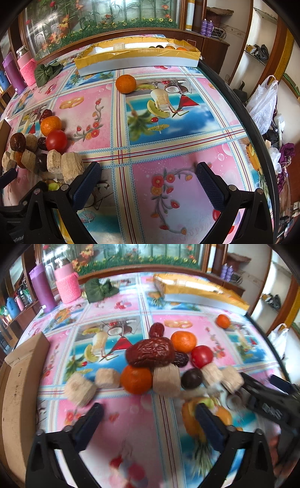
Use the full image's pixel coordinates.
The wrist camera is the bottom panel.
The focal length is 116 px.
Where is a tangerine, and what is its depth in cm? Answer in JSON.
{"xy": [136, 379], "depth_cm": 10.7}
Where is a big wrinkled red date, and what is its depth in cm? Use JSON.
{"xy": [150, 353], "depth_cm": 9.3}
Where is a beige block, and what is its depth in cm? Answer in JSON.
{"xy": [166, 379], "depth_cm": 10.4}
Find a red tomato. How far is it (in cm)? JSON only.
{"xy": [202, 356], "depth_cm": 12.6}
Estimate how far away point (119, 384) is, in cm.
11.6
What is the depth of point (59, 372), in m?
0.14
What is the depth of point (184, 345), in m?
0.14
